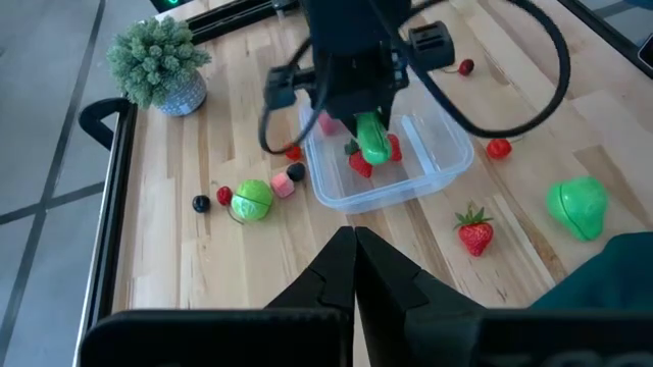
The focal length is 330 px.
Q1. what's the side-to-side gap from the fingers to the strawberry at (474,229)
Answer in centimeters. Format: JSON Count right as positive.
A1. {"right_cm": 13.4}

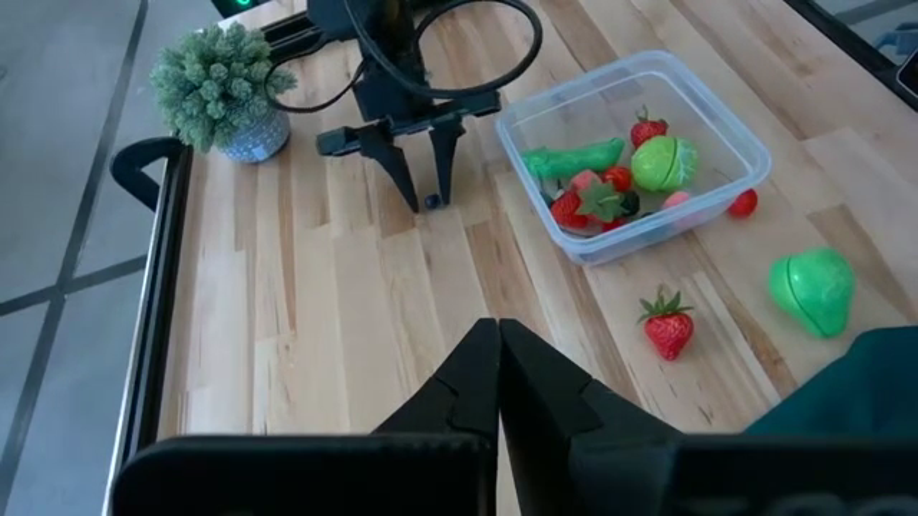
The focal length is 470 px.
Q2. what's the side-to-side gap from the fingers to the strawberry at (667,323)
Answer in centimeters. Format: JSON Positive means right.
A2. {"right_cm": 13.6}

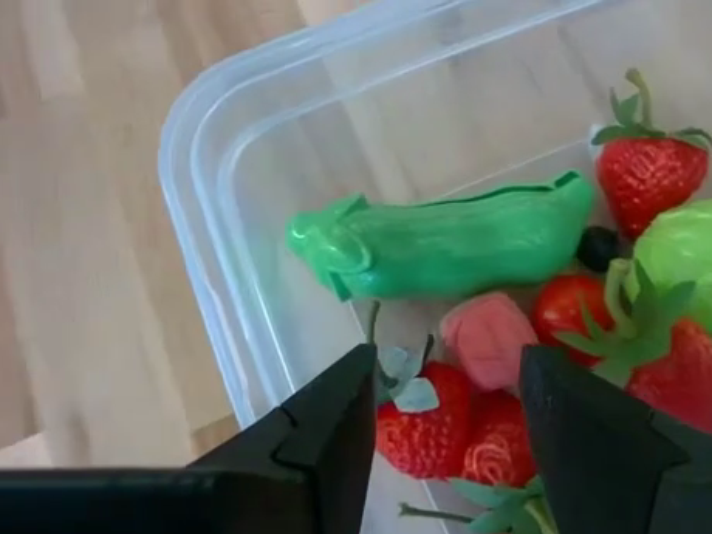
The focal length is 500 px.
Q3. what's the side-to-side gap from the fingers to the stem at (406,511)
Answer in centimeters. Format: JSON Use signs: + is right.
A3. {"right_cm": -1.2}

